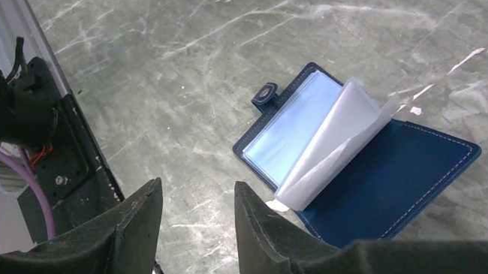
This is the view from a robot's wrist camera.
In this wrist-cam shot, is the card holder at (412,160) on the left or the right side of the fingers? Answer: Right.
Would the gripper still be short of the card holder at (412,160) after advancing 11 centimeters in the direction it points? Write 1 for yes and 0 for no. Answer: 0
